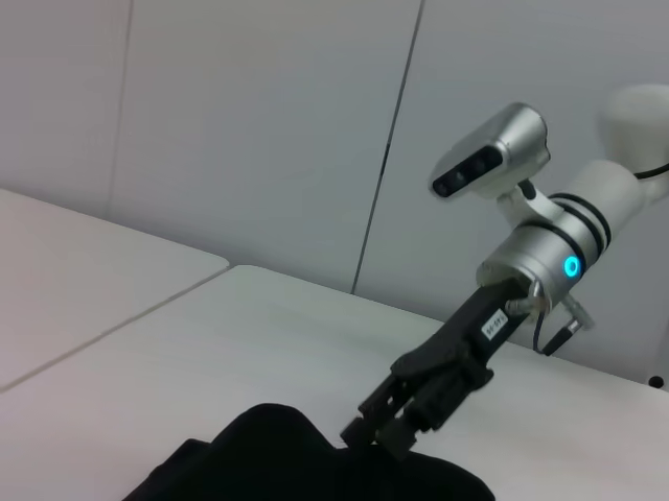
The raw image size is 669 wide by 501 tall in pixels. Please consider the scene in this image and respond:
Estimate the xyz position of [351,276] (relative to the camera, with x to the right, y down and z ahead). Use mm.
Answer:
(33, 30, 867)

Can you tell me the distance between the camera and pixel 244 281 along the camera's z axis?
0.806m

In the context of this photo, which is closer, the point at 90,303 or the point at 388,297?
the point at 90,303

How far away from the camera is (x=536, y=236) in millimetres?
469

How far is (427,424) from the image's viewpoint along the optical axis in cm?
40.6

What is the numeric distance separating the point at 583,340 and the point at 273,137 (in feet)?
1.562

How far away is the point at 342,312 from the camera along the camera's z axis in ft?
2.550

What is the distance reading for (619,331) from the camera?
2.598 feet

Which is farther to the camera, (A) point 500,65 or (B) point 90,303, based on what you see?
(A) point 500,65

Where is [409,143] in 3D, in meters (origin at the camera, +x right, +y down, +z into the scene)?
(0.104, -0.141, 0.807)

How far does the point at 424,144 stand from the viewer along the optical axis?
0.803 meters

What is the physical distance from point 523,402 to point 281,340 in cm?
25.2

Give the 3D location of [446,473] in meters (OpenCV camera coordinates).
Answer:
(0.084, 0.155, 0.453)

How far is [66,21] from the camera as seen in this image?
0.875 m

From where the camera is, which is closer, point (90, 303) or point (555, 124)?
point (90, 303)

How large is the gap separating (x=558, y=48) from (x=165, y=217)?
1.831ft

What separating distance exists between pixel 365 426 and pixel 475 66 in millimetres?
506

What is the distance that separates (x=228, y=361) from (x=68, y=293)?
193 mm

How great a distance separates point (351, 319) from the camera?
76.1 centimetres

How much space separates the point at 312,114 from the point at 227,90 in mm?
120

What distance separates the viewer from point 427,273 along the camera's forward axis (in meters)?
0.840
